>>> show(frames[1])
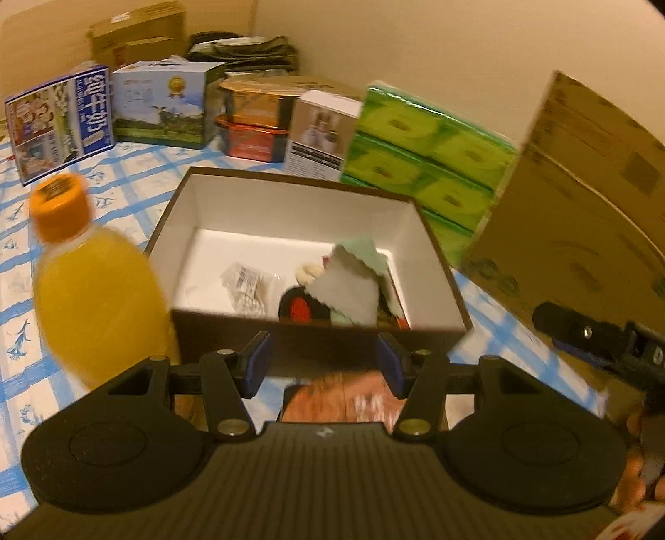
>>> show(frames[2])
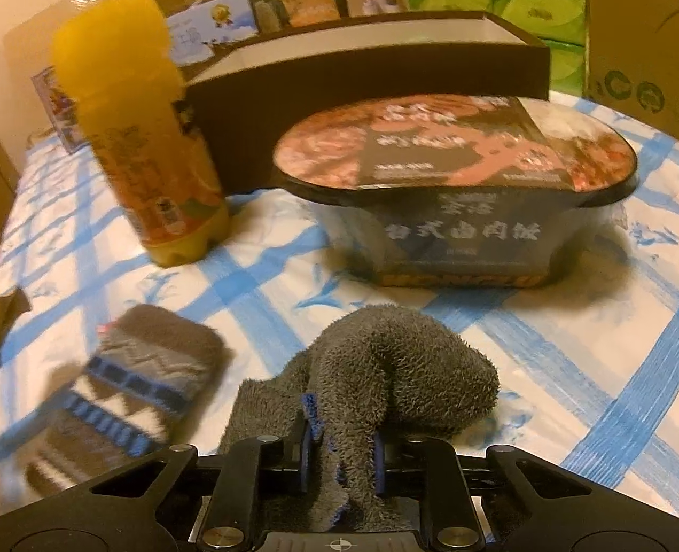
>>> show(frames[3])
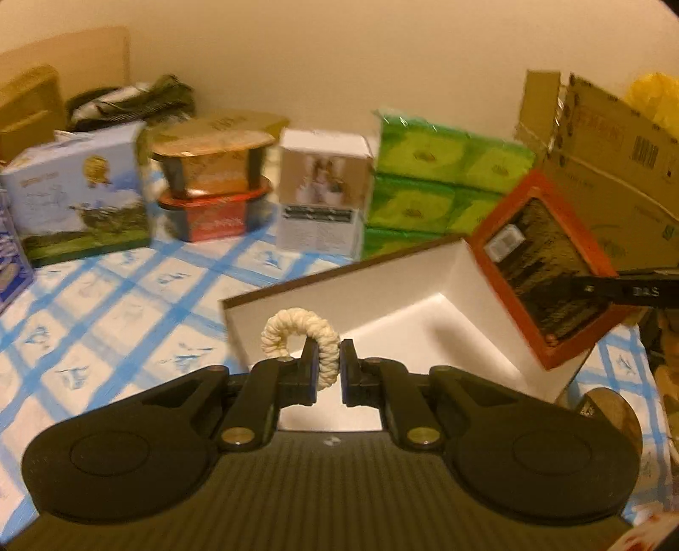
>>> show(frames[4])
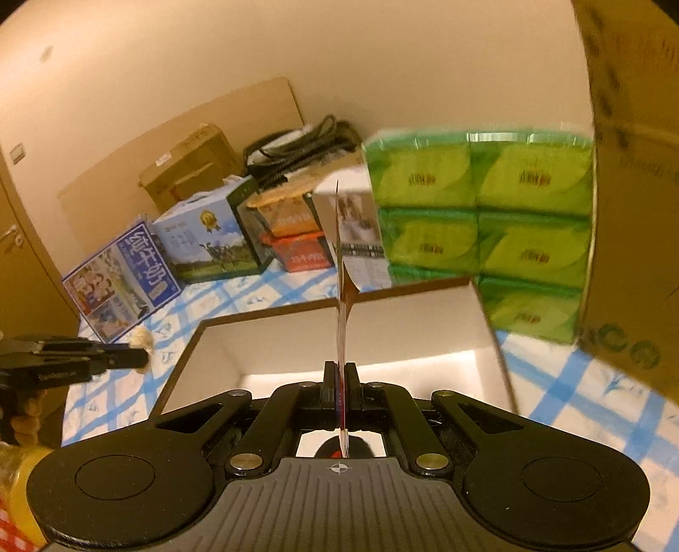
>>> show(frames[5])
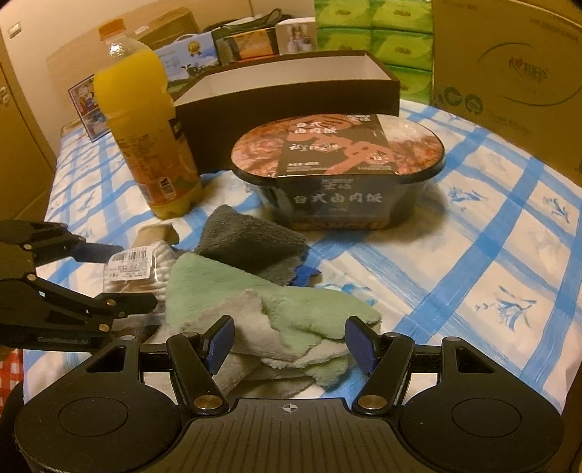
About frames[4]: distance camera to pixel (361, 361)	407 millimeters
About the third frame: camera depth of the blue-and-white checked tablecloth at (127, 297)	405 millimeters
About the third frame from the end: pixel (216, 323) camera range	397 millimeters
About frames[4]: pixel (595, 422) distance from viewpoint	230 millimeters
